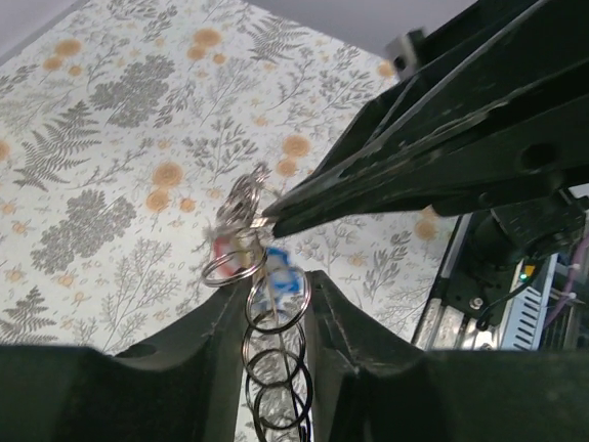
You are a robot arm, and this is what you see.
the spot at pixel (572, 345) z distance from camera ... 47 centimeters
the spot at pixel (246, 37) z distance from camera ... 67 centimeters
the spot at pixel (290, 256) z distance from camera ... 49 centimeters
